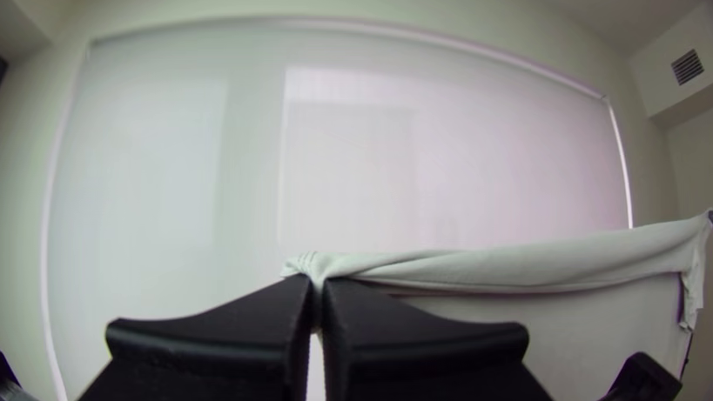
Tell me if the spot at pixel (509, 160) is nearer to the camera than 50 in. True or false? True
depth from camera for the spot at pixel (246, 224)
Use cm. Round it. About 56 cm
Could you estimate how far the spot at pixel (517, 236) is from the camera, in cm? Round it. About 65 cm
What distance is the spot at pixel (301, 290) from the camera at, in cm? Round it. About 8 cm
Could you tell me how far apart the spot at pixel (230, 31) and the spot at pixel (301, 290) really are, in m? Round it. About 0.78 m
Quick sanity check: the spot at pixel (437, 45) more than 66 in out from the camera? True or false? False
